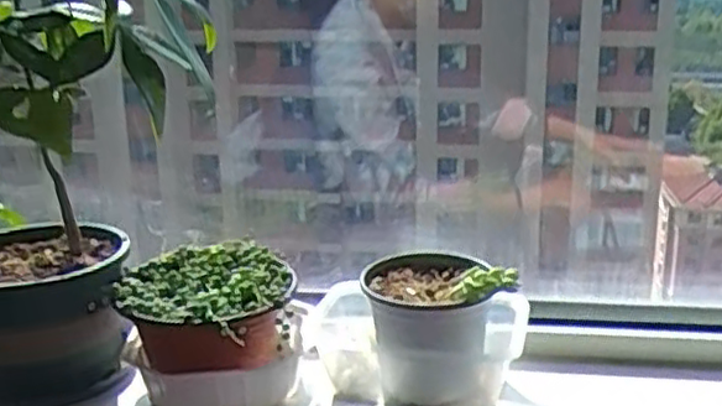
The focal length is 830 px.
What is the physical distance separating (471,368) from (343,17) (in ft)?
2.47

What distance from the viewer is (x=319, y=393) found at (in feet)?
2.11

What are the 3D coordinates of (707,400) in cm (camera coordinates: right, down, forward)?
(28.1, 16.0, 66.5)

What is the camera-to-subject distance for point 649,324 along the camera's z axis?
70.0 centimetres

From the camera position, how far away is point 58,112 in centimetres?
65.2

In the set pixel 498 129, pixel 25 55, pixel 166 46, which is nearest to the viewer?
pixel 25 55

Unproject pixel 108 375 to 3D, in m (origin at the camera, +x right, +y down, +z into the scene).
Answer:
(-0.199, 0.136, 0.659)

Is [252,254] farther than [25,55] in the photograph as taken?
Yes

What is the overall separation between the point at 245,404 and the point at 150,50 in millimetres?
280

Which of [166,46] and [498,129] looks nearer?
[166,46]

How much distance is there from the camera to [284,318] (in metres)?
0.63

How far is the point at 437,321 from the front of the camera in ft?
1.96

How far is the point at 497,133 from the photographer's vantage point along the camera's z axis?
61.68 inches

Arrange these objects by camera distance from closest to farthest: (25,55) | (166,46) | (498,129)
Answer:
(25,55) < (166,46) < (498,129)

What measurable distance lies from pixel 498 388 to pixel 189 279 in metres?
0.26

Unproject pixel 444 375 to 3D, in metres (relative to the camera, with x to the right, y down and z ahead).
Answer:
(0.062, 0.129, 0.616)

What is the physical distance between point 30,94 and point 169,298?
0.605ft

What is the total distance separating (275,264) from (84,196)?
0.19 m

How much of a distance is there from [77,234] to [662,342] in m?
0.50

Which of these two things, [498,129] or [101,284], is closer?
[101,284]

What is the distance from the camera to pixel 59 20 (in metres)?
0.62

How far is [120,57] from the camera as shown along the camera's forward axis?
1.963 ft

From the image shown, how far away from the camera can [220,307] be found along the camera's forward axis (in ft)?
2.02
